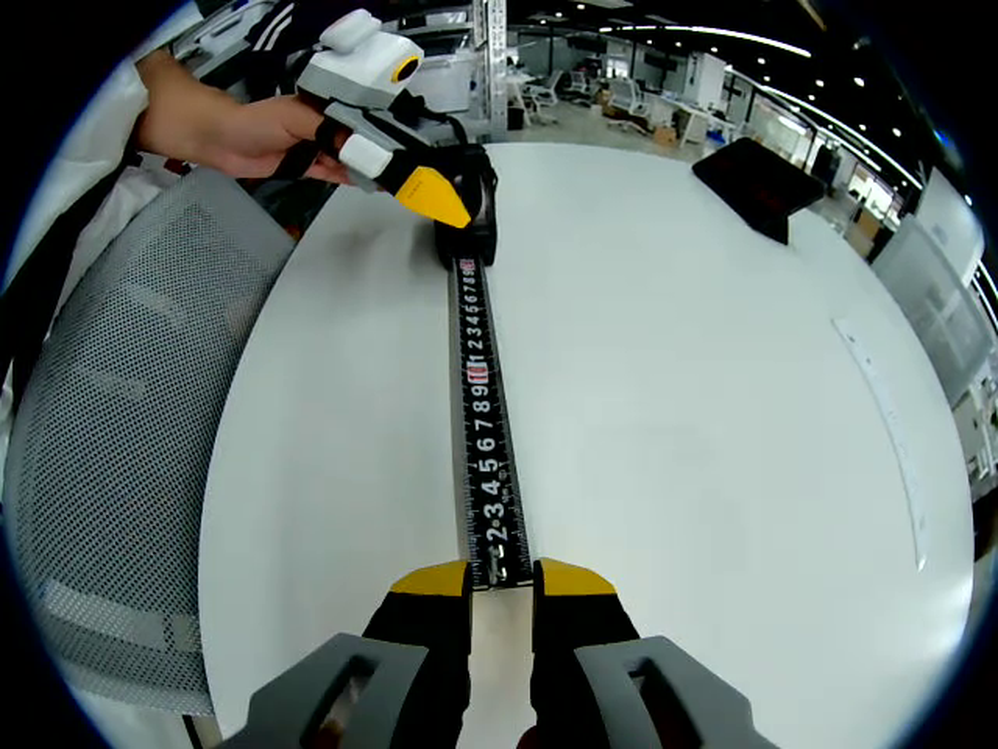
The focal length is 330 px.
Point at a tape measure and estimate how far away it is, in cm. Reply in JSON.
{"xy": [493, 511], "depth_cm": 12.3}
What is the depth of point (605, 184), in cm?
32.8
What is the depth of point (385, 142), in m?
0.176
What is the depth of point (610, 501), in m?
0.146
